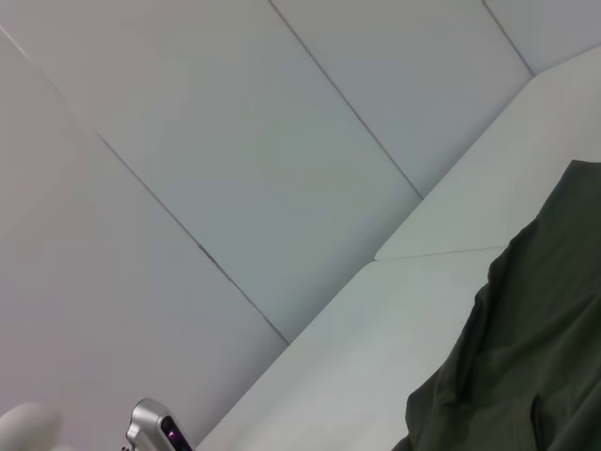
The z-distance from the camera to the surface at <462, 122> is 123.0 cm.
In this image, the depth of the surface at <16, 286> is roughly 88.8 cm.
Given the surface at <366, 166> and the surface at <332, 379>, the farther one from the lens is the surface at <366, 166>.
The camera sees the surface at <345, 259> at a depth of 113.0 cm.
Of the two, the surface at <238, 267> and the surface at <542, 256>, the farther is the surface at <238, 267>.
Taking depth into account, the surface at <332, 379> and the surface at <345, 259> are 37.6 cm apart.
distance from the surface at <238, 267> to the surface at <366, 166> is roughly 33.2 cm
